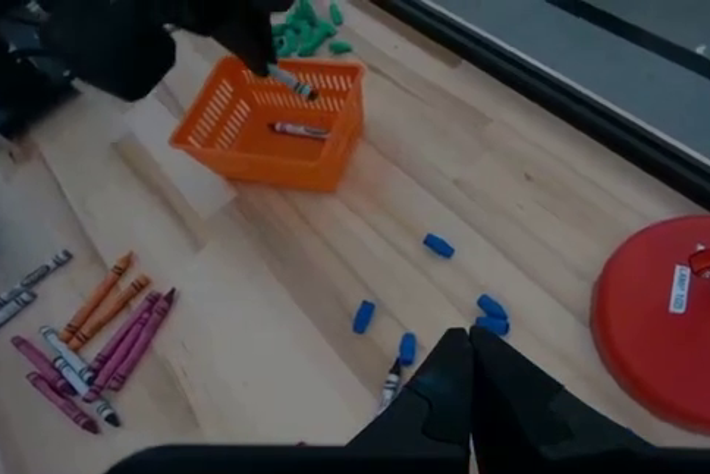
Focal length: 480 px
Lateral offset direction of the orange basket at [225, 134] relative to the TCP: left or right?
left
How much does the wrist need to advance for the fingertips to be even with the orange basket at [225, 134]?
381 mm
